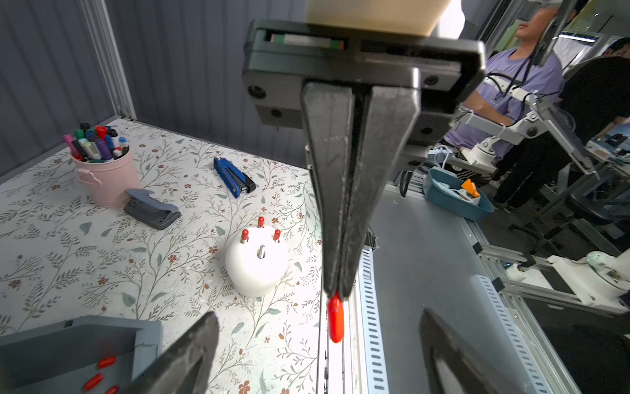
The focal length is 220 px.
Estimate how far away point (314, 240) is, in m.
0.58
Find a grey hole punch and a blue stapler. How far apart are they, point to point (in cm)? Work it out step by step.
Grey hole punch: at (156, 214), depth ≈ 49.5 cm
Blue stapler: at (239, 182), depth ≈ 62.4 cm
Difference in the image plane ≈ 16.1 cm
Depth difference = 62.4 − 49.5 = 12.9 cm
Distance = √(difference in the image plane² + depth difference²) = √(16.1² + 12.9²) = 20.6 cm
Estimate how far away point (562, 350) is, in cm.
54.2
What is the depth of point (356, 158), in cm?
9.0
